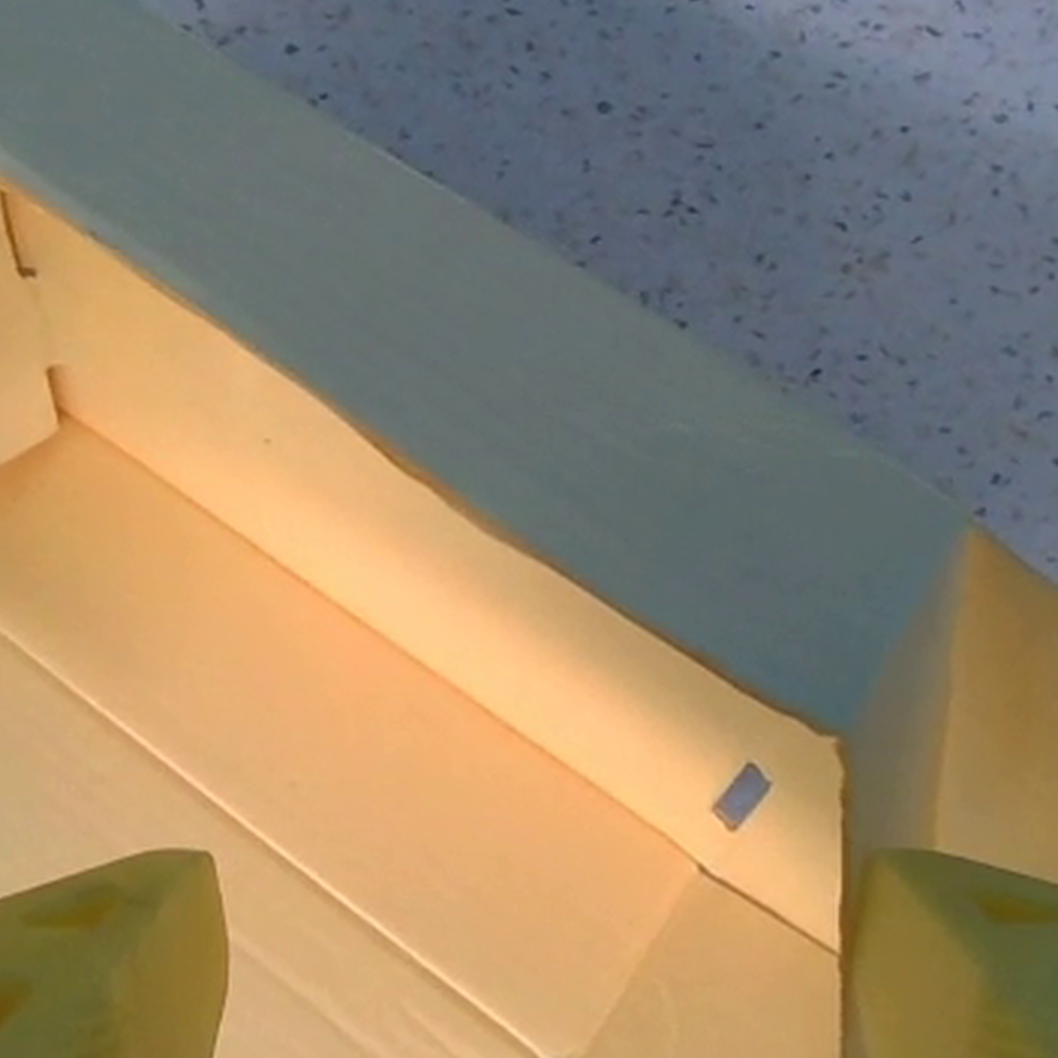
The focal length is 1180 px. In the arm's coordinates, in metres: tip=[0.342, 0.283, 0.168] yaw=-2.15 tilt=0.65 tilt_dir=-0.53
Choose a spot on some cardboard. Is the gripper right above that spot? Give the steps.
Cardboard: at (359, 563)
Going straight down, the gripper lands at: (560, 798)
Offset right in the image ≈ -0.033 m
Offset up in the image ≈ 0.039 m
Image right, in the arm's axes = (cos(yaw), sin(yaw)) = (cos(-2.15), sin(-2.15)) = (-0.547, -0.837)
Image up, in the arm's axes = (-sin(yaw), cos(yaw)) = (0.837, -0.547)
Move = offset right × image right + offset up × image up = -0.033 × (-0.547, -0.837) + 0.039 × (0.837, -0.547) = (0.051, 0.006) m
New position = tip + move = (0.342, 0.283) + (0.051, 0.006) = (0.393, 0.289) m
Distance to move = √(0.051² + 0.006²) = 0.051 m
Lined up (within 0.02 m)? 0.051 ≥ 0.02, so no
